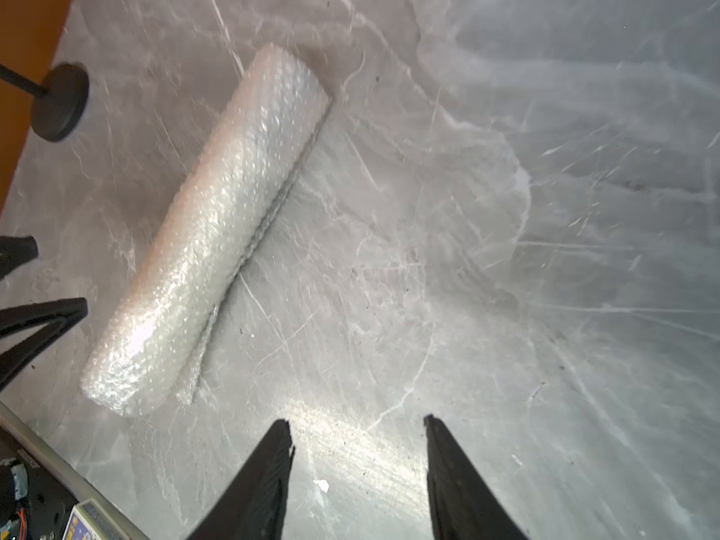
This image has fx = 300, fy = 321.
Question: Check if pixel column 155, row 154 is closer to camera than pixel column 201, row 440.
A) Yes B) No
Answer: B)

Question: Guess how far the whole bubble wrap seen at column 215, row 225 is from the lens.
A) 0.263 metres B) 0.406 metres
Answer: A)

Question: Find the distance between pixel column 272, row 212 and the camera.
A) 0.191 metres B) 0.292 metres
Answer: B)

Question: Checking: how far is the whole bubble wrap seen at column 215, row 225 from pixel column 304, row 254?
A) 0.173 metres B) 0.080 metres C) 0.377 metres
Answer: B)

